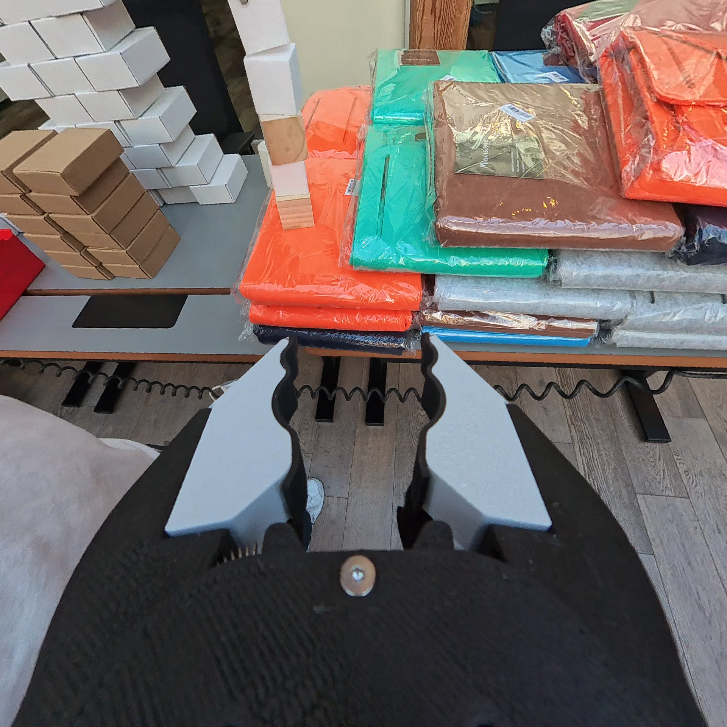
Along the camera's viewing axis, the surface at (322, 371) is 138 centimetres out.
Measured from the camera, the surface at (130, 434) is 135 centimetres away.
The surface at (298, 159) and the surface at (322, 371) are 102 centimetres apart.
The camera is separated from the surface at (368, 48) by 204 centimetres.
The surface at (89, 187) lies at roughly 60 centimetres from the camera.
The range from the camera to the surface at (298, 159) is 41 centimetres.
